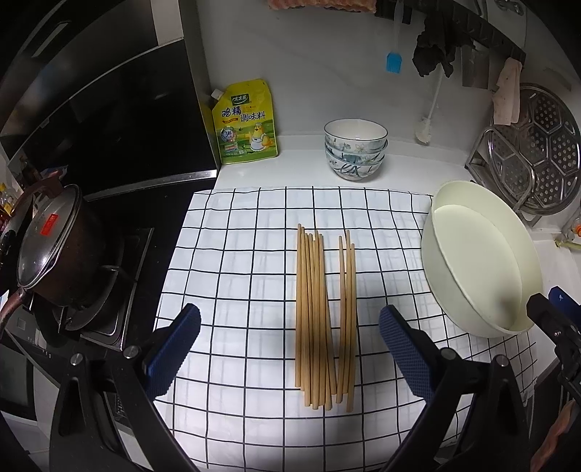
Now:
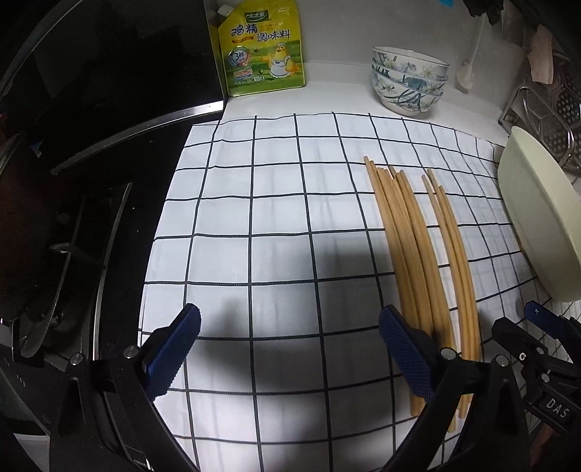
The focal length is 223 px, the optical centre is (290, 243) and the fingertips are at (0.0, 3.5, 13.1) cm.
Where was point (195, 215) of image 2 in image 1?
[191, 258]
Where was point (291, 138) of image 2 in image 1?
[253, 209]
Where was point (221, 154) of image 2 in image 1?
[209, 219]
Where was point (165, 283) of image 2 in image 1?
[174, 293]
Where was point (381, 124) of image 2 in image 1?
[320, 195]
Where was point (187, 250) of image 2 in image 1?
[186, 278]
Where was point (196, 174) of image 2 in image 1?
[194, 232]
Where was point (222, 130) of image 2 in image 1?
[211, 200]
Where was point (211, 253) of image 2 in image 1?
[198, 281]
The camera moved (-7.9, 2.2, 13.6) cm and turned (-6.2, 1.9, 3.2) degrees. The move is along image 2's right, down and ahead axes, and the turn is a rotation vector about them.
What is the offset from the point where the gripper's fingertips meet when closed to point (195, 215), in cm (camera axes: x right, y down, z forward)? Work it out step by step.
Same point in image 1: (191, 258)
Lens distortion: too large to triangulate
Estimated depth ≈ 17.5 cm
Right of the camera ≈ -8.0 cm
Down from the camera ≈ -2.4 cm
From the fingertips = (right, down, depth) - fingertips = (-8.0, -2.4, 17.5) - (0.0, 3.5, 13.1) = (-8.0, -5.9, 4.4) cm
Between the fingers? no
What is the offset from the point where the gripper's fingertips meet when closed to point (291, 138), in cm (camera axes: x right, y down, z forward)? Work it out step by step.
Same point in image 1: (253, 209)
Lens distortion: small
With the camera's turn undone = (253, 209) rotated by (6.2, -1.9, -3.2) degrees = (242, 186)
Disparity in x = 242 - 291 = -49 px
Pixels from centre = 242 - 290 = -48 px
Depth = (focal length * move right - pixels from centre * move ahead) / disparity = (223 * (-7.9) - (-48) * 13.6) / (-49) = (-1761.7 - (-652.8)) / (-49) = -1108.9 / (-49) = 22.6 cm
Right of the camera ≈ 0.1 cm
Down from the camera ≈ -11.6 cm
From the fingertips = (right, down, depth) - fingertips = (0.1, -11.6, 22.6) - (0.0, 3.5, 13.1) = (0.1, -15.1, 9.5) cm
Between the fingers? no
